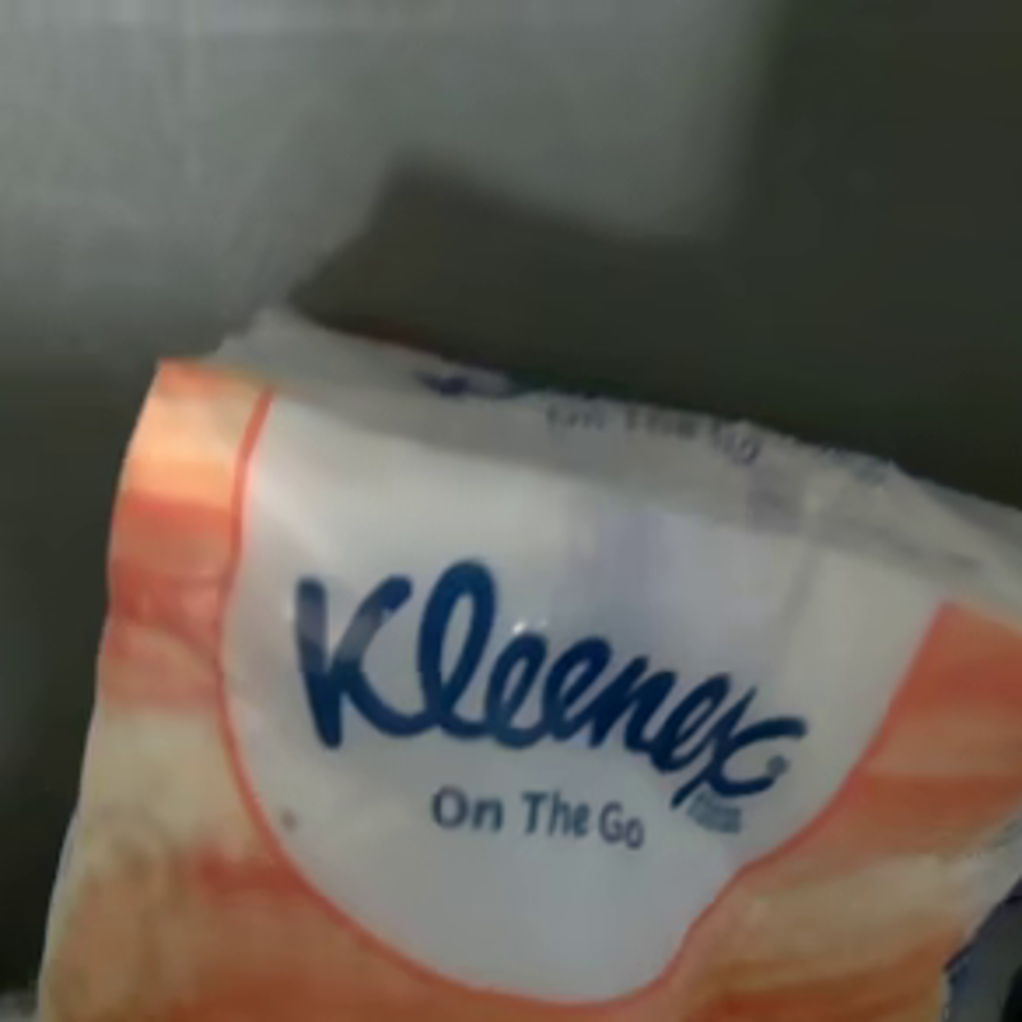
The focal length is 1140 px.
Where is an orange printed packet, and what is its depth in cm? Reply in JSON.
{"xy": [607, 698], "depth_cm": 6.3}
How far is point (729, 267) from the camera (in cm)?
7.1
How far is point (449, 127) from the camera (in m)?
0.069
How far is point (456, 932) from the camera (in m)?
0.070
